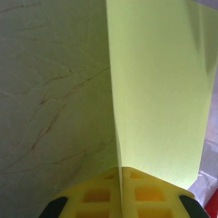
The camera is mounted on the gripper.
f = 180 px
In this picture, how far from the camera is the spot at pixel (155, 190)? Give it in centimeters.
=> Roughly 7.0 cm from the viewpoint.
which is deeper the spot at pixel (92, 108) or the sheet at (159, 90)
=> The sheet at (159, 90), by depth.
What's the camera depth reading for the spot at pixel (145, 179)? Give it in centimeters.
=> That's 7.5 cm.
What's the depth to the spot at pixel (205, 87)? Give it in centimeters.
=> Maybe 17.2 cm.
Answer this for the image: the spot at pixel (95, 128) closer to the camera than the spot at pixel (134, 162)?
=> Yep.
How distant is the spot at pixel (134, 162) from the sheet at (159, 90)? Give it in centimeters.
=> It's about 5.2 cm.
